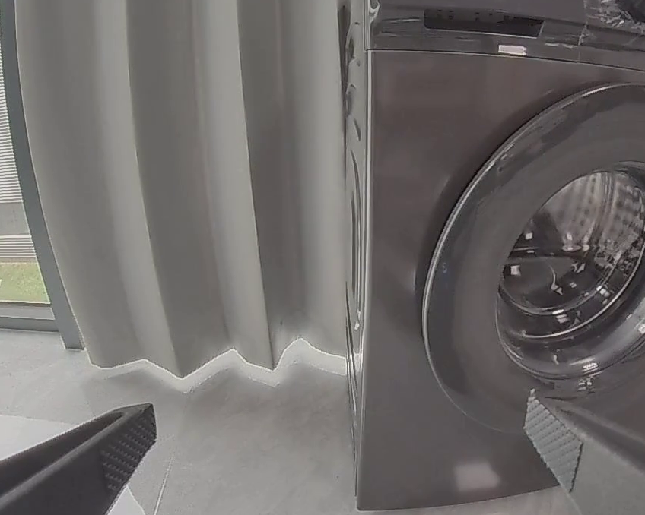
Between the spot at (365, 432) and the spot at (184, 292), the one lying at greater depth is the spot at (184, 292).
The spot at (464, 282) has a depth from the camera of 388 mm.
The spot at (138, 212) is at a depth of 760 mm.
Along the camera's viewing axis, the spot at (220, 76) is 680 mm out.
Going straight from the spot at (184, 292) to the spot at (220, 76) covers 473 mm.
